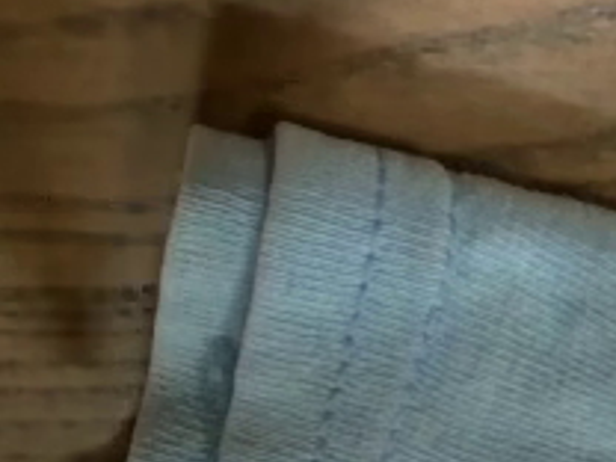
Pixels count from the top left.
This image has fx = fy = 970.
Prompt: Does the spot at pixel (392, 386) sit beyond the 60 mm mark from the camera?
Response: yes

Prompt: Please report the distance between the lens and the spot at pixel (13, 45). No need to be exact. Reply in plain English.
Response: The depth is 92 mm.

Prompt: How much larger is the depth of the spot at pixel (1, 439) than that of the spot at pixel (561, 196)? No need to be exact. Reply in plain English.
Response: The spot at pixel (1, 439) is 26 mm farther back.

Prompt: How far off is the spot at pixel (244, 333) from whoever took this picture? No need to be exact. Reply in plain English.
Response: I'd estimate 100 mm.

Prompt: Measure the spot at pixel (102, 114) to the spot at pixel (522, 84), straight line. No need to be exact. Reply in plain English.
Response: Estimated: 39 mm.

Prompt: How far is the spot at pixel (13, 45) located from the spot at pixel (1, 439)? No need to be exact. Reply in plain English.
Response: Approximately 51 mm.

